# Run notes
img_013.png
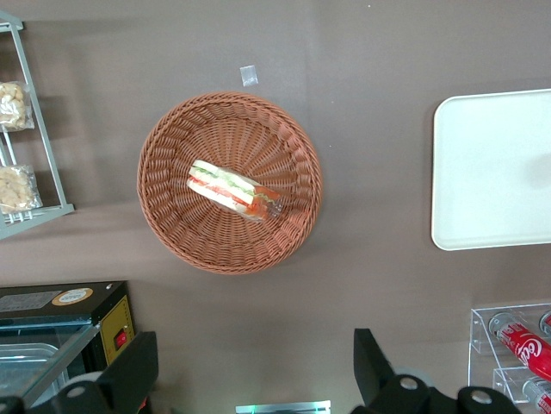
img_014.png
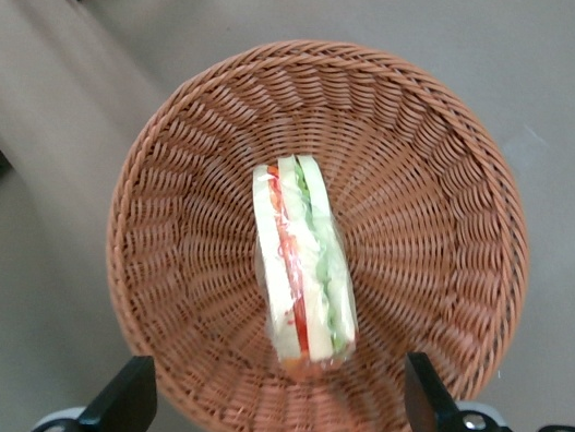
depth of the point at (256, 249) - 27.9cm
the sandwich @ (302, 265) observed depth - 24.8cm
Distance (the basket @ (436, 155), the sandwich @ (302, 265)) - 13.4cm
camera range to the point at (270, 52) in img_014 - 28.6cm
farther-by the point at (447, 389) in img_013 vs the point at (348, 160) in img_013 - 9.9cm
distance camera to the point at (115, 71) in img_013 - 54.8cm
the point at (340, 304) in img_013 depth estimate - 63.4cm
